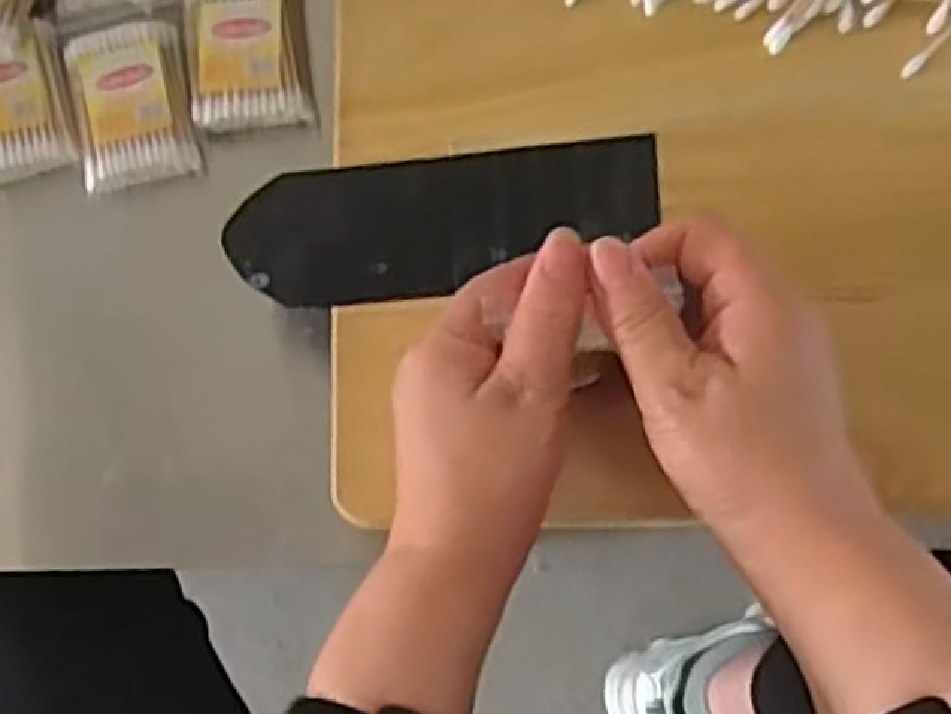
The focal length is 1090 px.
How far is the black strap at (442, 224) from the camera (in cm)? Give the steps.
Edges: (222, 249), (659, 202)
Physical size: about 18.6 cm
Size in pixels = sqrt((659 - 222)^2 + (249 - 202)^2) = 440 px
Depth = focal length * physical size / size in pixels = 1090 * 18.6 / 440 = 46.1 cm
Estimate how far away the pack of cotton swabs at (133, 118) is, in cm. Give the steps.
Edges: (114, 25), (146, 184)
Physical size: about 7.9 cm
Size in pixels = sqrt((146 - 114)^2 + (184 - 25)^2) = 162 px
Depth = focal length * physical size / size in pixels = 1090 * 7.9 / 162 = 53.2 cm
